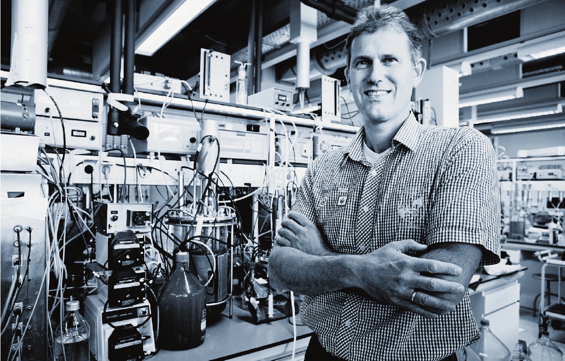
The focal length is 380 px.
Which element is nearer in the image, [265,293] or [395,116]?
[395,116]

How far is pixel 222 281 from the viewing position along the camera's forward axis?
1.58 m

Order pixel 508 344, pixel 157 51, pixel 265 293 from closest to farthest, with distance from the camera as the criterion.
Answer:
pixel 265 293, pixel 508 344, pixel 157 51

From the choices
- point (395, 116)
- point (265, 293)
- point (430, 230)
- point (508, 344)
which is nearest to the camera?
point (430, 230)

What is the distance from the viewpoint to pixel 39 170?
148cm

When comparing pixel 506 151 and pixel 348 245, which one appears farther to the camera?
pixel 506 151

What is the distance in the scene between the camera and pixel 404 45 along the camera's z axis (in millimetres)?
1118

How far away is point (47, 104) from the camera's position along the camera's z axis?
1.55 meters

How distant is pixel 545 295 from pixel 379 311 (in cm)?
497

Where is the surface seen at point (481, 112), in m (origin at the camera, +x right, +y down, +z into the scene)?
(4.45, -1.53, 8.41)

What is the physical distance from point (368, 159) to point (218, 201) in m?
0.86

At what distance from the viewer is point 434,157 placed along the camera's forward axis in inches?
39.8

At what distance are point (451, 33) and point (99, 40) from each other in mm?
4504

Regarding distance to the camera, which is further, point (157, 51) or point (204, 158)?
point (157, 51)

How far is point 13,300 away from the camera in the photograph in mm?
1115

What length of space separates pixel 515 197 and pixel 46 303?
613 cm

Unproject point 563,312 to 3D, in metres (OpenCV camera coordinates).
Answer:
(2.58, 1.21, 3.45)

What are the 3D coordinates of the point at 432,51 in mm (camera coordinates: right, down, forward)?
(1824, -1578, 4578)

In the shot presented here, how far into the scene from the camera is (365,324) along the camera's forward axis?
98 centimetres

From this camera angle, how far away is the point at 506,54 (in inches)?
164

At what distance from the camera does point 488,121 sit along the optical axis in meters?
9.41

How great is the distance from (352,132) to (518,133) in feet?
33.8

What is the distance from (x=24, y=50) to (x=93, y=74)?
14.6ft
